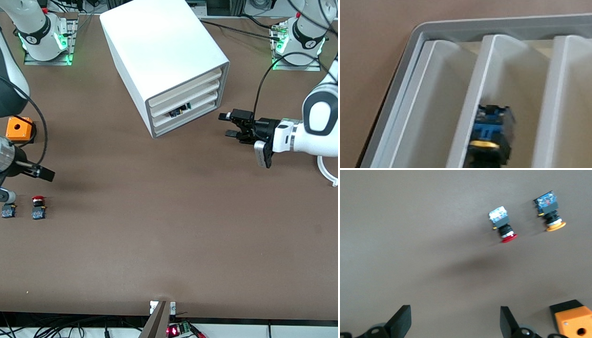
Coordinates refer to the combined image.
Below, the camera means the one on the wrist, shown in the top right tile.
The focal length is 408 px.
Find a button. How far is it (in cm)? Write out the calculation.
Position in the image: (485, 160)
Opposite edges: (466, 155), (507, 161)
Size in the image = √((507 − 466)² + (161 − 155)²) = 41 px
True size ≈ 3.3 cm
Distance from the camera = focal length × true size / size in the image = 408 × 3.3 / 41 = 32.8 cm
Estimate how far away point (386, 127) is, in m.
0.348
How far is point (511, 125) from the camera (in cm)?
34.2
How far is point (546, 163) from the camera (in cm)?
28.8
